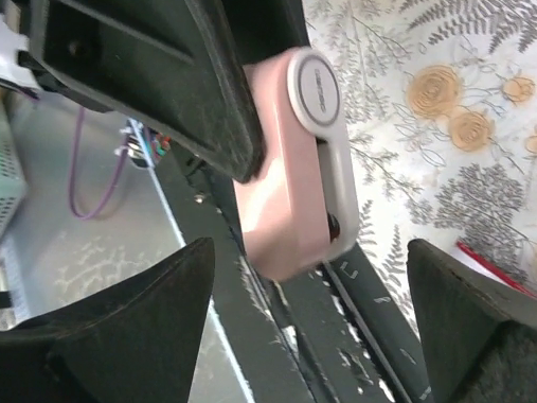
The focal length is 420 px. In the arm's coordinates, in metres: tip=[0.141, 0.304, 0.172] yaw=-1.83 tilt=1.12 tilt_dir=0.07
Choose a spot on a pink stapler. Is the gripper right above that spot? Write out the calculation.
Pink stapler: pixel (298, 208)
Going straight down, the gripper lands at: (310, 248)
Error right in the image ≈ 0.018 m (measured in the arm's xy plane; from this camera angle, the point appears left of the landing spot)
Error up in the image ≈ 0.011 m
Image right, in the arm's axes = (cos(yaw), sin(yaw)) = (cos(-1.83), sin(-1.83)) = (-0.256, -0.967)
Image up, in the arm's axes = (-sin(yaw), cos(yaw)) = (0.967, -0.256)
Move = error right × image right + error up × image up = 0.018 × (-0.256, -0.967) + 0.011 × (0.967, -0.256) = (0.006, -0.020) m
Goal = tip + move = (0.141, 0.304) + (0.006, -0.020) = (0.147, 0.284) m
Length of the move = √(0.006² + (-0.020)²) = 0.021 m
Lined up (within 0.02 m)? 0.021 ≥ 0.02, so no
